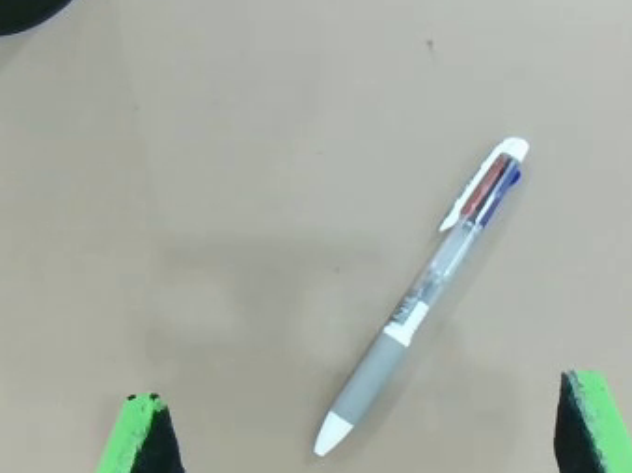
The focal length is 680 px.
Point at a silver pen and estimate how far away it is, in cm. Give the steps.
Location: (429, 295)
Edge pixels: (315, 455), (521, 139)
Apparent size = √((521 − 315)² + (455 − 139)²) = 377 px
Actual size ≈ 14.2 cm
Depth = focal length × actual size ÷ apparent size = 680 × 14.2 ÷ 377 = 25.6 cm
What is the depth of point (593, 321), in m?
0.260
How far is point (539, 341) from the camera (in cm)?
25.6
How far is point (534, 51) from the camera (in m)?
0.267
